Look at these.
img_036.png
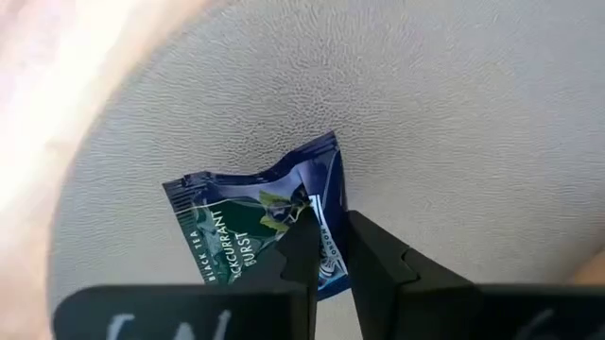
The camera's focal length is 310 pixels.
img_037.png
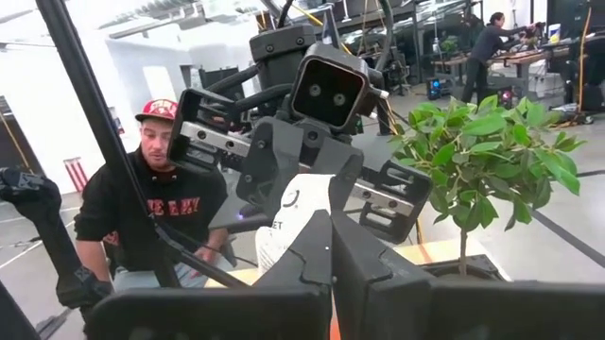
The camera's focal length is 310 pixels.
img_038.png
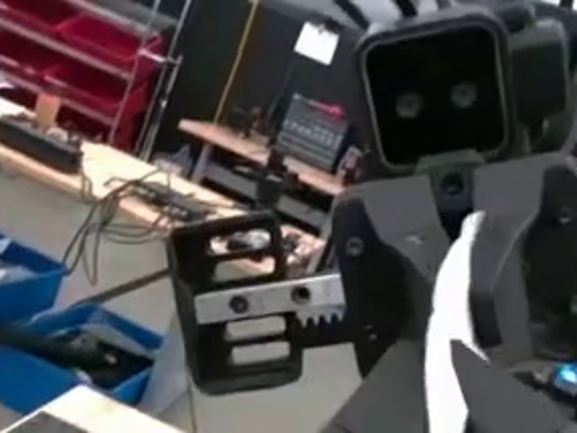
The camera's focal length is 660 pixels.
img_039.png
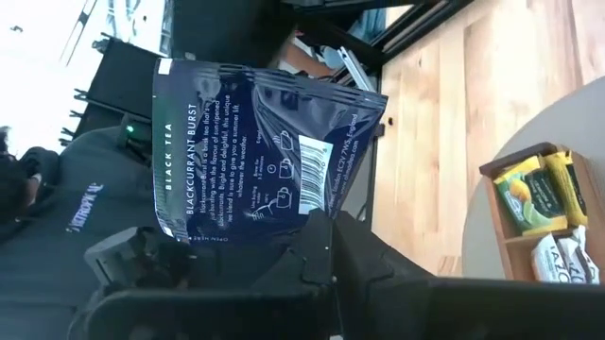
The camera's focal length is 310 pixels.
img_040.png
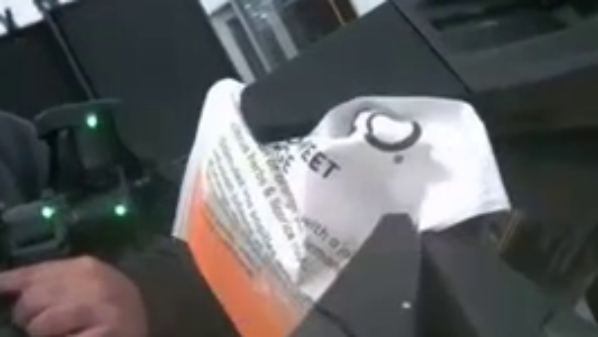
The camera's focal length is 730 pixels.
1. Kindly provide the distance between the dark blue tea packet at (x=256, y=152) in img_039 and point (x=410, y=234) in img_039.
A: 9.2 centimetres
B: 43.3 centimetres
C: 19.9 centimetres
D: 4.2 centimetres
B
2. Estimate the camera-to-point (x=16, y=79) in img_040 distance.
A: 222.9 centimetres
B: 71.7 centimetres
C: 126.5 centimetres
A
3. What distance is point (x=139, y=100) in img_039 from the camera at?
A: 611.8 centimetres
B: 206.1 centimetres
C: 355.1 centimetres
B
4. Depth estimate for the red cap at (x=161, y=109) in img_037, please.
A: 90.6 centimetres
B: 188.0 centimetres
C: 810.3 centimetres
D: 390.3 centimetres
A
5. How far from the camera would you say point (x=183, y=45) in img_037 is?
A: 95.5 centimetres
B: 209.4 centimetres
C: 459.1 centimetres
C
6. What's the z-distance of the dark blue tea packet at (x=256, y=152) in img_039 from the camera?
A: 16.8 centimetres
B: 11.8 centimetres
B
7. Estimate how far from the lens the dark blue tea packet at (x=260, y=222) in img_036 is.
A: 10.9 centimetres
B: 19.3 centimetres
A
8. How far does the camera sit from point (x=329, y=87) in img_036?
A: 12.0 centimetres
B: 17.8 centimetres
A
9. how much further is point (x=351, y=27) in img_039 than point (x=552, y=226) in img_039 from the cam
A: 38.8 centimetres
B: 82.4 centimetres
A
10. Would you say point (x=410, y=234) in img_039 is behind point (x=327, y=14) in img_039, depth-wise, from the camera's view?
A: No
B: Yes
A
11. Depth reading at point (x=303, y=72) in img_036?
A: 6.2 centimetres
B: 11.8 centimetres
B
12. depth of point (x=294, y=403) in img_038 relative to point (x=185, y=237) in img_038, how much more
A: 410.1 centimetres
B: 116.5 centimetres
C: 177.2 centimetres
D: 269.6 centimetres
D
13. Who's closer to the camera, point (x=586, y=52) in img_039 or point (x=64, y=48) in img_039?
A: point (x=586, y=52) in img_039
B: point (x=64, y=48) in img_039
A
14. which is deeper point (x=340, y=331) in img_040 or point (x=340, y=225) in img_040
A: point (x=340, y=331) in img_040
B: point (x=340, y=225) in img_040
B
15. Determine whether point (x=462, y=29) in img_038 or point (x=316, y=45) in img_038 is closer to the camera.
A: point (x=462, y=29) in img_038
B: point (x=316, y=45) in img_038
A
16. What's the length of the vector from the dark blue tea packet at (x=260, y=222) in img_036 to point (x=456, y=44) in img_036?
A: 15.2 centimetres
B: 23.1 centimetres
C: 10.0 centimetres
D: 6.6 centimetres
C
